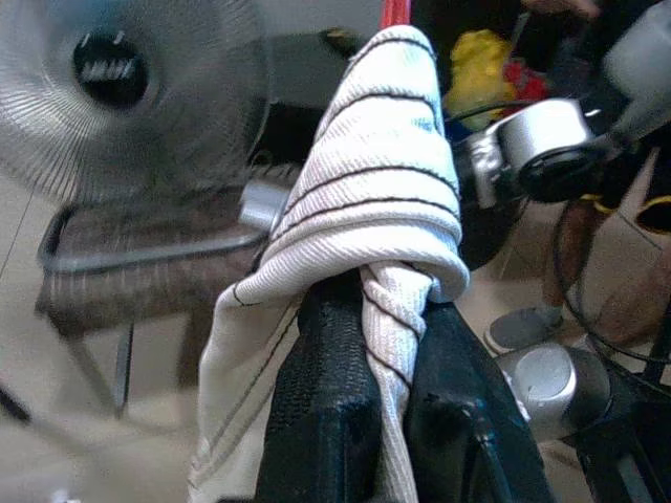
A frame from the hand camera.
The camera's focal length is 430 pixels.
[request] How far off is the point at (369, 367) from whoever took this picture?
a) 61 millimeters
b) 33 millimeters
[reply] a) 61 millimeters
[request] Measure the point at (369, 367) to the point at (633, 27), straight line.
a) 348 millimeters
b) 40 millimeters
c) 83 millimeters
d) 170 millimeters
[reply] a) 348 millimeters
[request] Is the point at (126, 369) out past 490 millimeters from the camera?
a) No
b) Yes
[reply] b) Yes
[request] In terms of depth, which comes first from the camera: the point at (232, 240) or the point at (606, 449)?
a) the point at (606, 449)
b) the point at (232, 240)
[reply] a) the point at (606, 449)
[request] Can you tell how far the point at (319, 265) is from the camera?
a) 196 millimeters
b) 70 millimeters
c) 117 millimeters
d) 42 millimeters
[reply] b) 70 millimeters
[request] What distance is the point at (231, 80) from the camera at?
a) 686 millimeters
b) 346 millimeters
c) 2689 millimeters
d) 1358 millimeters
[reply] a) 686 millimeters
